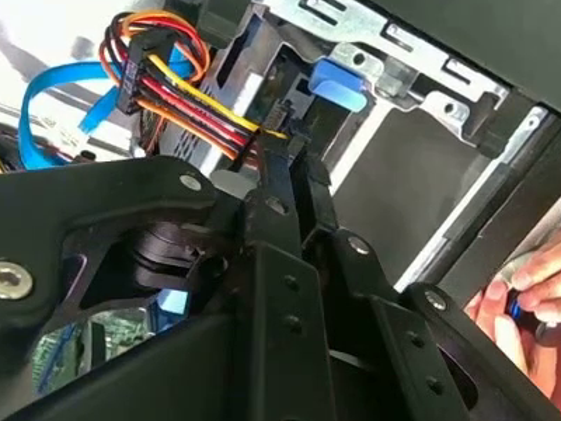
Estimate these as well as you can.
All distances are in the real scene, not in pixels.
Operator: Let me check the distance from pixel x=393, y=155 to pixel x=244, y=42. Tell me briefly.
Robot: Just about 9.6 centimeters.
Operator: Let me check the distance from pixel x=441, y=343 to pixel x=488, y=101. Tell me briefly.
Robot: Just about 8.5 centimeters.
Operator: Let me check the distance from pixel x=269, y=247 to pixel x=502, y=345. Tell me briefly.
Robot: Just about 38.2 centimeters.
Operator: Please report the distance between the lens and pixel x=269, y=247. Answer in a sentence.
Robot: It's roughly 10.4 centimeters from the lens.
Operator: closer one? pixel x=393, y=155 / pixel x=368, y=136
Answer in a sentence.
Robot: It's pixel x=368, y=136.
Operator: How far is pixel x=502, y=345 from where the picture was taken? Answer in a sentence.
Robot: It's about 43.2 centimeters away.
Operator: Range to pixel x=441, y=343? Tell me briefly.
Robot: Roughly 11.6 centimeters.
